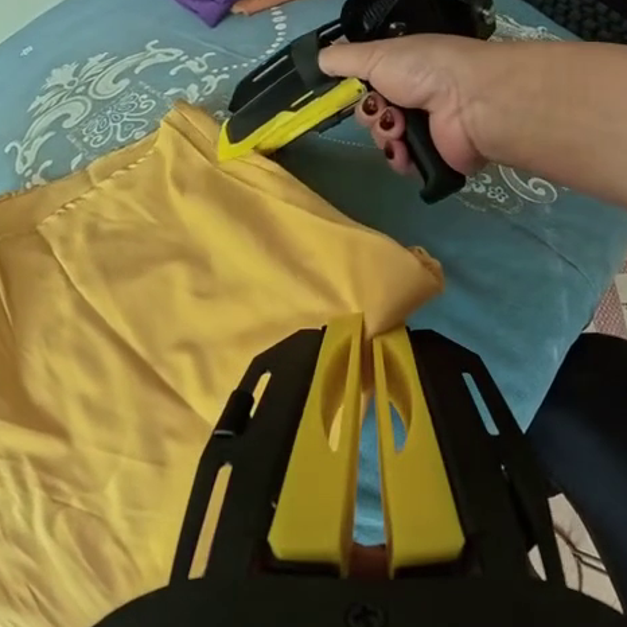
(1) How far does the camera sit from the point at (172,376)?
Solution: Around 194 millimetres.
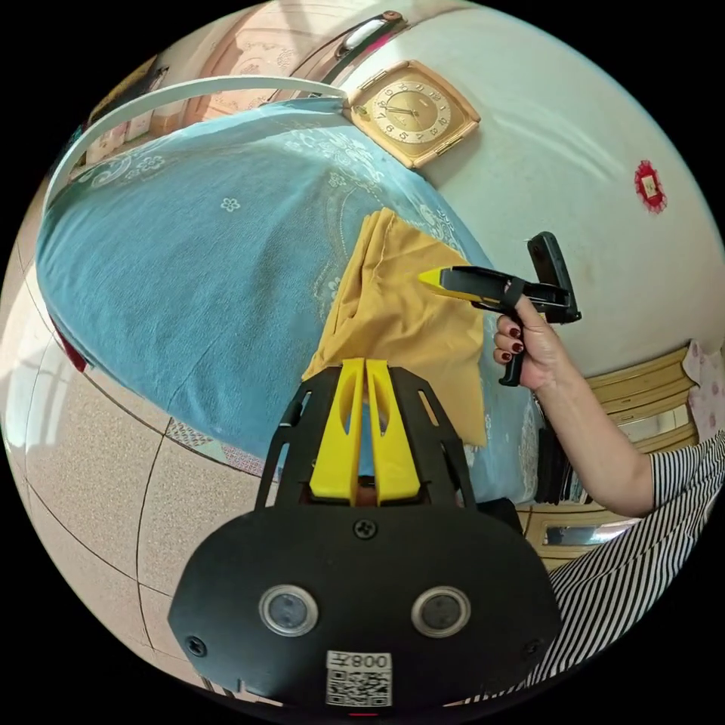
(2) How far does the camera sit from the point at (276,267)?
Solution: Around 200 millimetres.
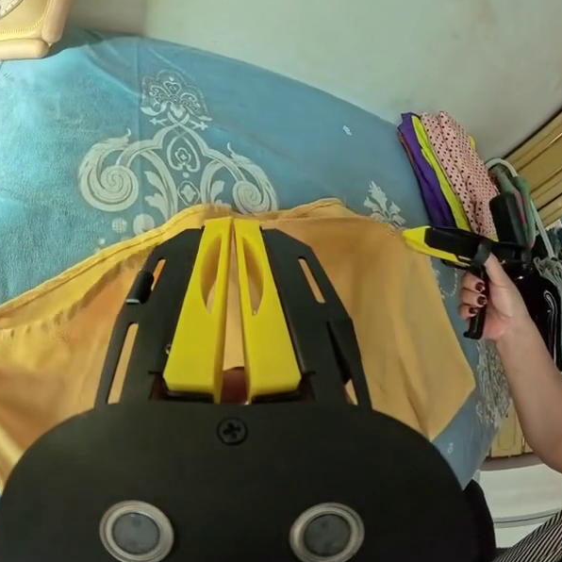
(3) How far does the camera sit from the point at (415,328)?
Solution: Around 426 millimetres.
